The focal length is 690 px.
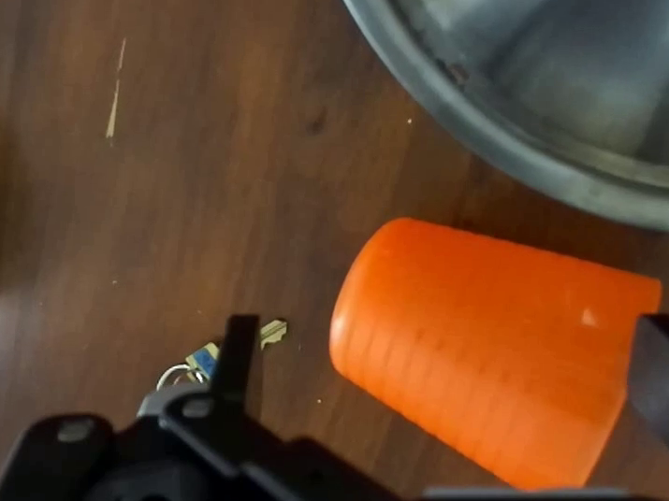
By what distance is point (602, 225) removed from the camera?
24.4cm

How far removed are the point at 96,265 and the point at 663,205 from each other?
9.20 inches

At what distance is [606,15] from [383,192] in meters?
0.127

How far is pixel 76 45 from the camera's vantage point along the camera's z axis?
0.283 m

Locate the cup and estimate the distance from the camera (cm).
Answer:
(492,350), 19.5 cm

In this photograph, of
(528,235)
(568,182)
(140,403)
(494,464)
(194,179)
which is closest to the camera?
(568,182)

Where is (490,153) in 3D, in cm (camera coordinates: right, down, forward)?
(3.4, -2.1, 15.3)

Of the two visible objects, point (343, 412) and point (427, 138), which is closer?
point (427, 138)

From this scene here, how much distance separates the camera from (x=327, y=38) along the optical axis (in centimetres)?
25.5

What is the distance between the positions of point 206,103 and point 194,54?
0.019 metres

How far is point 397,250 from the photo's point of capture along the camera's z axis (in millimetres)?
218

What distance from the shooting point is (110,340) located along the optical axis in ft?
1.014

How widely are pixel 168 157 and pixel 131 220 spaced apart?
1.31 inches

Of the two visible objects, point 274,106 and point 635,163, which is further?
point 274,106

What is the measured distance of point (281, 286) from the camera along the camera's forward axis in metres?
0.281

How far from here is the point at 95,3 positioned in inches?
10.90

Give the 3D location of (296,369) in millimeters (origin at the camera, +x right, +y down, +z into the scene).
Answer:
(-16, 50, 287)

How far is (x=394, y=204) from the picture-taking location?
0.262 m
